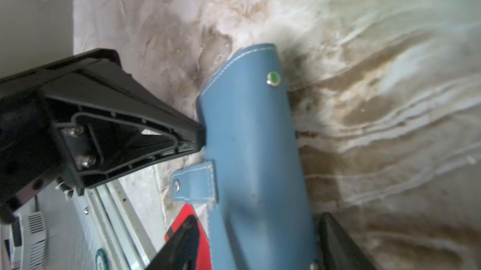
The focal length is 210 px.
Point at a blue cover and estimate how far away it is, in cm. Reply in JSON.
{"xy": [264, 250], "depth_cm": 8.1}
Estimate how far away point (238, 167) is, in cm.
9.1
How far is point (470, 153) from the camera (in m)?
0.068
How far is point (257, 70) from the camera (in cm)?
9.1
